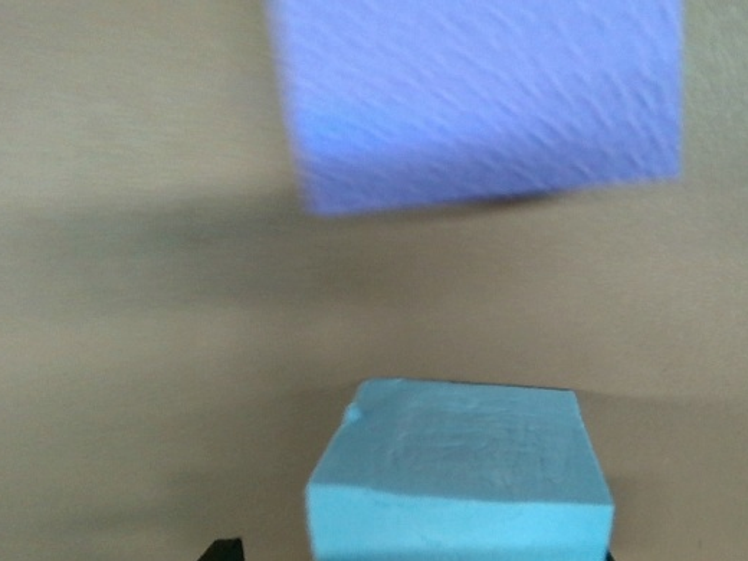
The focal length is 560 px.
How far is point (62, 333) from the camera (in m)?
0.162
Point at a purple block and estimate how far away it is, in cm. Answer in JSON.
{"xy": [481, 99], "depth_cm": 11.0}
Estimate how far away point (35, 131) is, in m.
0.144
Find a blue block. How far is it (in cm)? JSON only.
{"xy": [466, 548], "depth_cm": 11.6}
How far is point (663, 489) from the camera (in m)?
0.167
